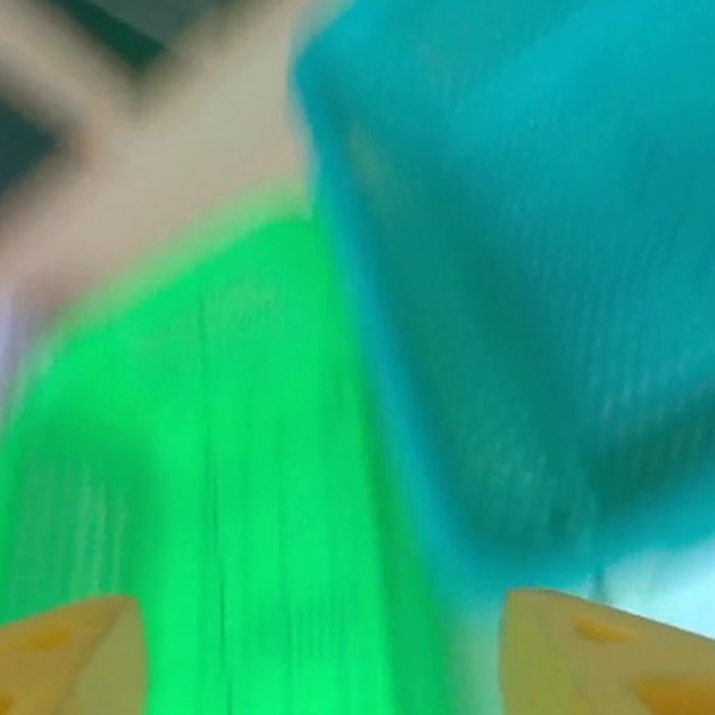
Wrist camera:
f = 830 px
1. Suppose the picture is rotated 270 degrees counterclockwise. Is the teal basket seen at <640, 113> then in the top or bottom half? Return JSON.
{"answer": "bottom"}
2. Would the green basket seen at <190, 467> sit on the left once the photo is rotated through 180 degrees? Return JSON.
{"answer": "no"}
